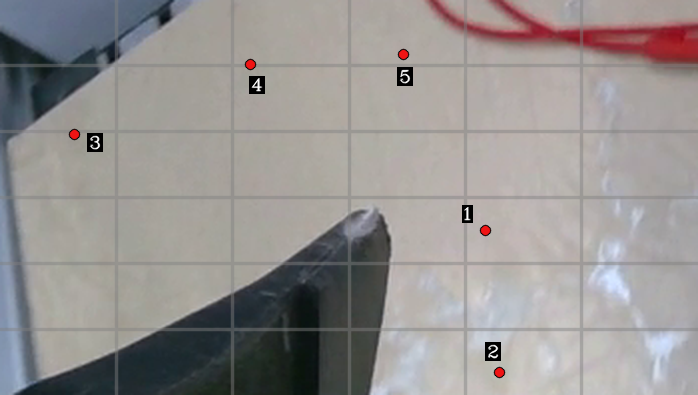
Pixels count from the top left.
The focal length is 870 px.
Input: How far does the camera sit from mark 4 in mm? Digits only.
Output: 338
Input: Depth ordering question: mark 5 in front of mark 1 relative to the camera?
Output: No
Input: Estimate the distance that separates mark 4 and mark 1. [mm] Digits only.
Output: 125
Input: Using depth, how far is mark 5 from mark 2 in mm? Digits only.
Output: 114
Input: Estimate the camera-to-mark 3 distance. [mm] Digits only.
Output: 380
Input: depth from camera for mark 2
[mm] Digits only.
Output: 240
